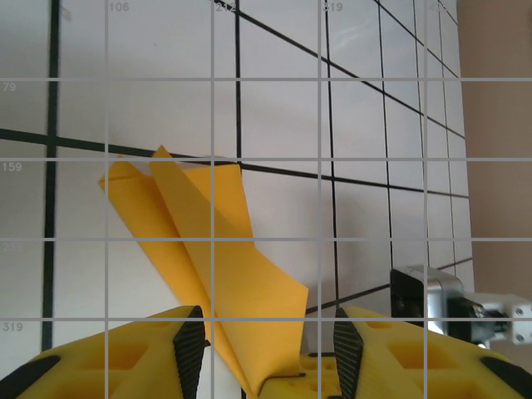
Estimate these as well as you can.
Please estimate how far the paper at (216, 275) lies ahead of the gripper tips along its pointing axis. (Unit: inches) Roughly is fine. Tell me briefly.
Estimated 2 inches.
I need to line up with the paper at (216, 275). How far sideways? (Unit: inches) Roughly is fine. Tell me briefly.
Roughly 1 inch left.
